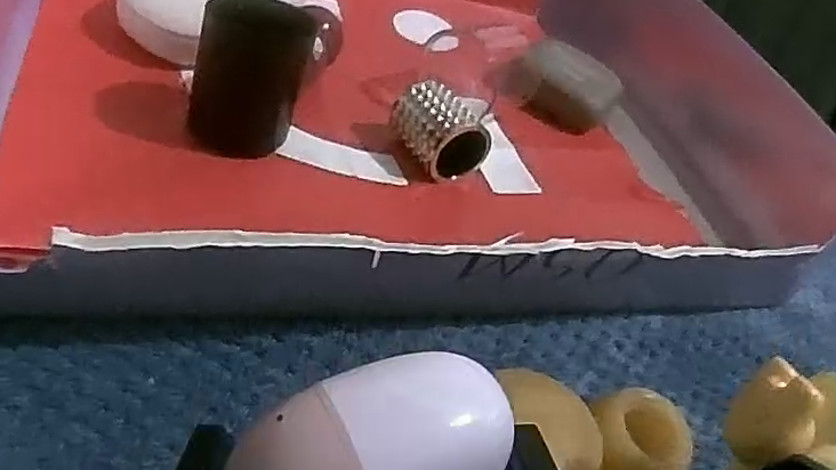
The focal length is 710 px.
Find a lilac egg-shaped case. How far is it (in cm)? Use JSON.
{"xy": [369, 462], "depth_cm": 9.2}
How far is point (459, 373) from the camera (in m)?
0.102
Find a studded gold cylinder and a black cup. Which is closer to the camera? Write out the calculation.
Studded gold cylinder: at (440, 131), depth ≈ 23.4 cm
Black cup: at (249, 74), depth ≈ 20.3 cm
Comparison: 20.3 < 23.4
Closer: black cup
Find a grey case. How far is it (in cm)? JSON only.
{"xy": [571, 86], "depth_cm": 29.7}
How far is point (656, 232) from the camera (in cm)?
25.7
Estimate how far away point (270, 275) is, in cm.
15.7
